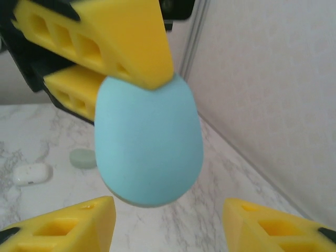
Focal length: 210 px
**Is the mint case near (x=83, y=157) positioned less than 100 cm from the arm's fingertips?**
yes

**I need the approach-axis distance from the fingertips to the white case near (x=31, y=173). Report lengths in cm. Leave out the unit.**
24.9

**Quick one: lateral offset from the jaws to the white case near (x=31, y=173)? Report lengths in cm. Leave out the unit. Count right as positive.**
-26.8

